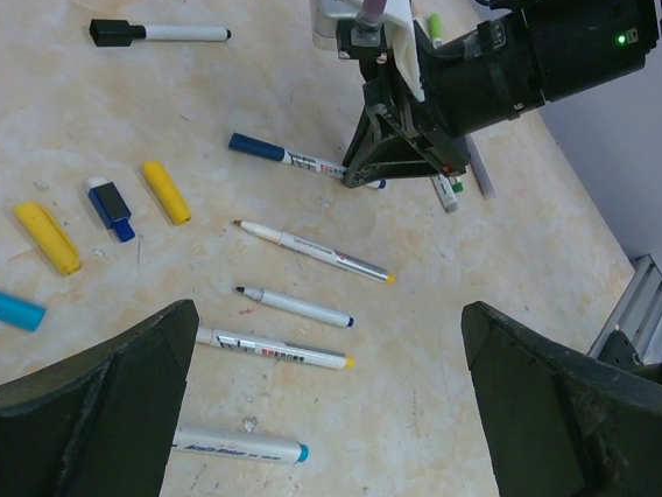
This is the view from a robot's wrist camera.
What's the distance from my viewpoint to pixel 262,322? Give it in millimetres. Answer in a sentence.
I'd estimate 291mm.

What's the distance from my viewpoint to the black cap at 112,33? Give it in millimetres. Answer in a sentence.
I'd estimate 294mm.

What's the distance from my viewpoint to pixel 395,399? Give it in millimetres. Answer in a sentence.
I'd estimate 328mm.

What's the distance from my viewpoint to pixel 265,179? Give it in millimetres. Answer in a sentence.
I'd estimate 335mm.

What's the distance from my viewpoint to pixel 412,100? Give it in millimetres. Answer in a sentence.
I'd estimate 256mm.

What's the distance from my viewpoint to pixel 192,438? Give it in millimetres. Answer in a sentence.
I'd estimate 233mm.

